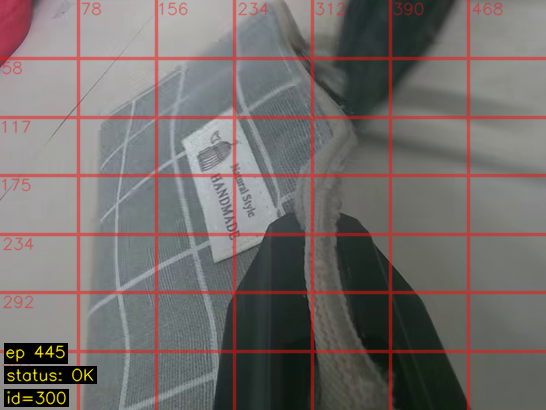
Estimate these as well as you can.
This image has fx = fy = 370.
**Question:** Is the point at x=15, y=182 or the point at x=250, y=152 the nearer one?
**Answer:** the point at x=250, y=152

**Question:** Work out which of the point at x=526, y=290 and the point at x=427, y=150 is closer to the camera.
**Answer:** the point at x=526, y=290

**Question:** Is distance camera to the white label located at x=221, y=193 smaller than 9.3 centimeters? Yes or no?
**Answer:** no

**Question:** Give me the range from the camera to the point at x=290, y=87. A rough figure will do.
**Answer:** 12 centimeters

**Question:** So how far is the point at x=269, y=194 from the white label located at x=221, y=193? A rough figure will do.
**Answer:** 2 centimeters

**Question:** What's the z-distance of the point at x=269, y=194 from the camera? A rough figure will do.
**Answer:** 11 centimeters

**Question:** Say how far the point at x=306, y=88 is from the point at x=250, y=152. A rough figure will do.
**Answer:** 3 centimeters

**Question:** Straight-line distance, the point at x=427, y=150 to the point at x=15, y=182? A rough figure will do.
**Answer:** 24 centimeters

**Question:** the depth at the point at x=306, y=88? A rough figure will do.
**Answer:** 12 centimeters

